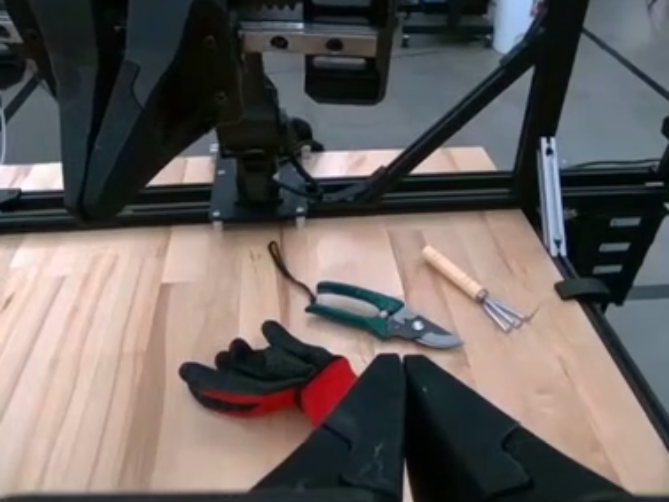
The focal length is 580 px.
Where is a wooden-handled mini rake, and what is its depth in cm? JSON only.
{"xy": [508, 318], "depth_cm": 62.9}
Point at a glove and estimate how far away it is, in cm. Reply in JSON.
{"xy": [283, 376], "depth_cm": 49.9}
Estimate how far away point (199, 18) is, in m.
0.189
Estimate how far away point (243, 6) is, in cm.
21.0
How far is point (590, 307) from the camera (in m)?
0.652
